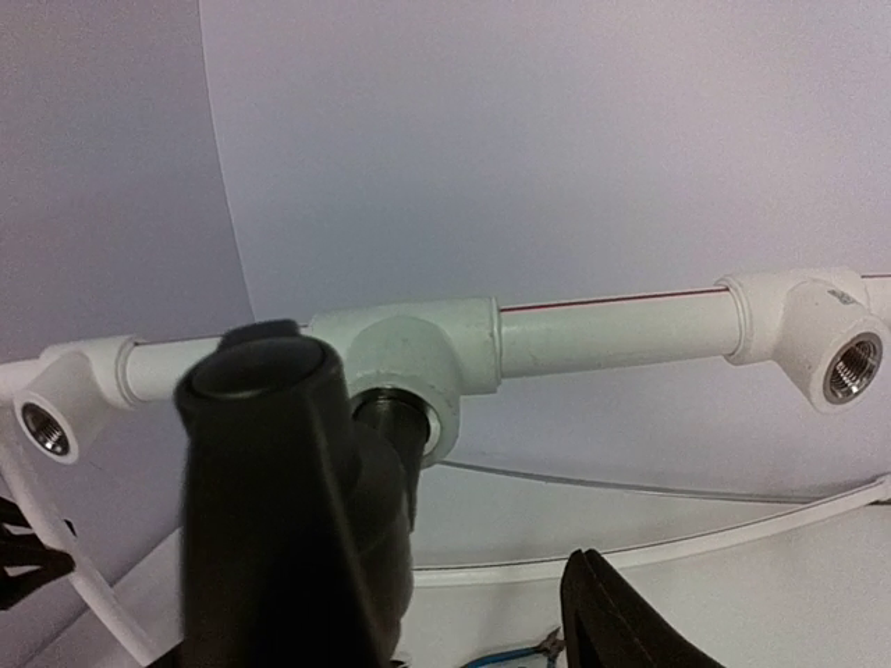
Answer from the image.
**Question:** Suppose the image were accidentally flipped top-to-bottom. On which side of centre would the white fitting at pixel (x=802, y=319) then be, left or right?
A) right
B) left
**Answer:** A

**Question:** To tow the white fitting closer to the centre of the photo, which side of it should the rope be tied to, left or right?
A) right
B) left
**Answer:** B

